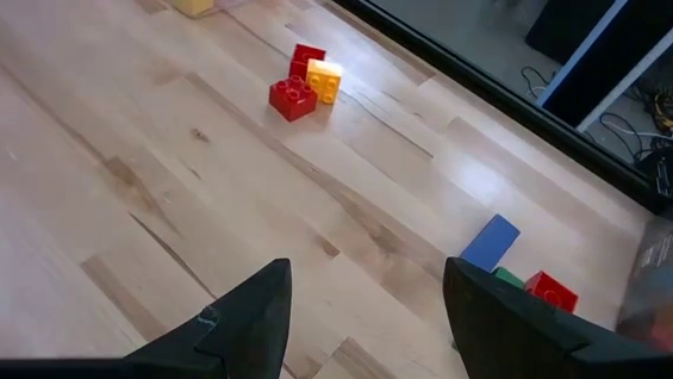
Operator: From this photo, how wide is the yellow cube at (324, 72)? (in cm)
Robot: 3.0 centimeters
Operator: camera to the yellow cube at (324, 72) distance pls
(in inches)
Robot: 14.0 inches
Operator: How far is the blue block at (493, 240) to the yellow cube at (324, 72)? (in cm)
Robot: 20.8 centimeters
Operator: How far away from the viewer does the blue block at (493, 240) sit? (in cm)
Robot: 30.8 centimeters
